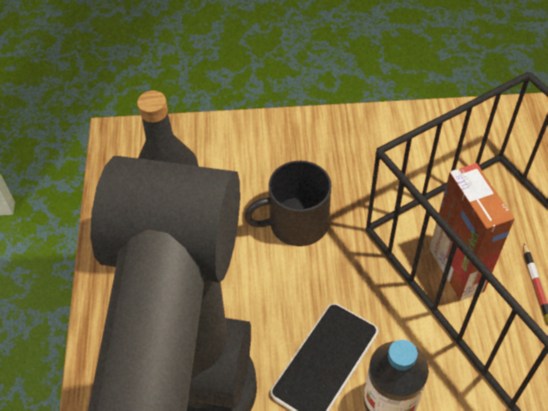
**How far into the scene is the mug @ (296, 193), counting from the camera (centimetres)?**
111.3cm.

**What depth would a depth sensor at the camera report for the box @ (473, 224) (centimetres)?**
91.0cm.

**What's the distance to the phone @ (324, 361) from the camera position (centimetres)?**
97.1cm.

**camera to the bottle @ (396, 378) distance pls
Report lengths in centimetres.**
84.6cm.

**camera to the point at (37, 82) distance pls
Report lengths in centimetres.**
244.6cm.

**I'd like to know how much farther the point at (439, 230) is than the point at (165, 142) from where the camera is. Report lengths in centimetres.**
14.6cm.

